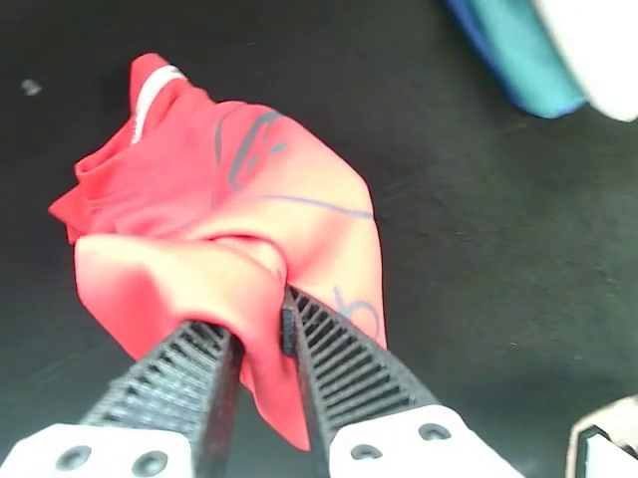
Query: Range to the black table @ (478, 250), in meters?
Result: 0.314 m.
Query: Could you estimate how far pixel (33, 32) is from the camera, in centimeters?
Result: 36.0 cm.
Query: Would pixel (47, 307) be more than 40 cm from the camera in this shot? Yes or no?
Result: No.
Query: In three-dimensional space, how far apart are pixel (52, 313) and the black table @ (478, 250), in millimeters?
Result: 306 mm.
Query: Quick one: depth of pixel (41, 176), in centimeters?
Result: 34.2 cm.
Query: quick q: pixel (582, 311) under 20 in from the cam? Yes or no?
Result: Yes.
